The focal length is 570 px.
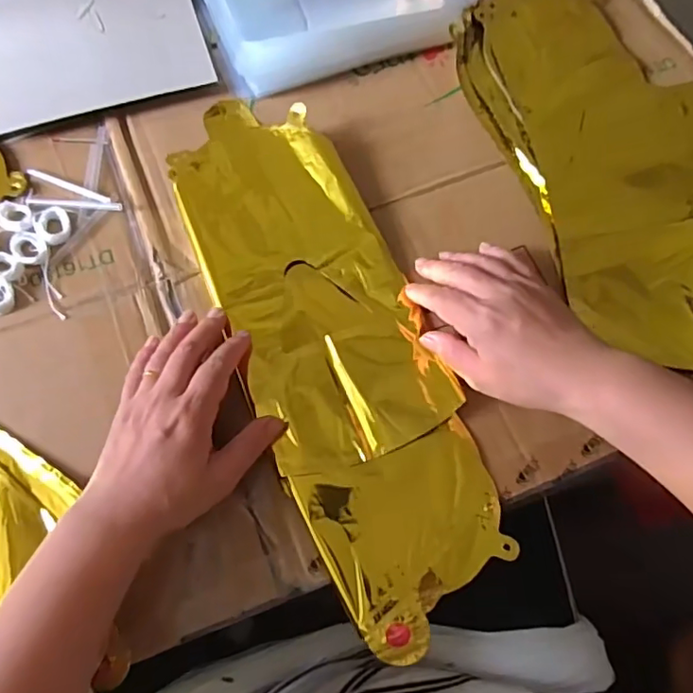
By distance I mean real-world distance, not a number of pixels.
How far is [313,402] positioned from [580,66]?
1.291ft

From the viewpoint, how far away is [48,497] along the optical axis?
36.9 centimetres

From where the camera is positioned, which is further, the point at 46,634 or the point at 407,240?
the point at 407,240

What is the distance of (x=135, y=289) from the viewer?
1.421 ft

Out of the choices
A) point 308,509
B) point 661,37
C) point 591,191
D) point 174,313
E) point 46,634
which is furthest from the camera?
point 661,37

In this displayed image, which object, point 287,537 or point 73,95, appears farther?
point 73,95

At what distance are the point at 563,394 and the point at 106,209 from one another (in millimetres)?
368

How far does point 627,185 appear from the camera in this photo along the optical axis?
485mm

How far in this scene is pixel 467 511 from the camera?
0.380 m

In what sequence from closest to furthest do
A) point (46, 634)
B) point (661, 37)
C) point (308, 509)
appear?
point (46, 634)
point (308, 509)
point (661, 37)

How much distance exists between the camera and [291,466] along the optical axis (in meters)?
0.382

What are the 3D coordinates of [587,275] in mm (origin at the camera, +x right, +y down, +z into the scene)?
(187, -54, 448)

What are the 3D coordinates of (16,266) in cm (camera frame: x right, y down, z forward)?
(-25.2, -6.1, 43.2)

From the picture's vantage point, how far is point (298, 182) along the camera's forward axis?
0.456 meters

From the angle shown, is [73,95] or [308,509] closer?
[308,509]

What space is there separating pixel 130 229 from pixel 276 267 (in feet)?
0.409

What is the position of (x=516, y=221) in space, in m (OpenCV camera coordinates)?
(0.136, -0.099, 0.463)

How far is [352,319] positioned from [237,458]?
13.5 centimetres

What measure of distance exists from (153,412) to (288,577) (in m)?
0.140

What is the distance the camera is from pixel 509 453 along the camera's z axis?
1.307ft

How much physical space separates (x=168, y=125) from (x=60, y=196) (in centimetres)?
11.0

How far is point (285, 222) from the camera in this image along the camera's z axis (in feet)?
1.467

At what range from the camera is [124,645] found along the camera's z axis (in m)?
0.342
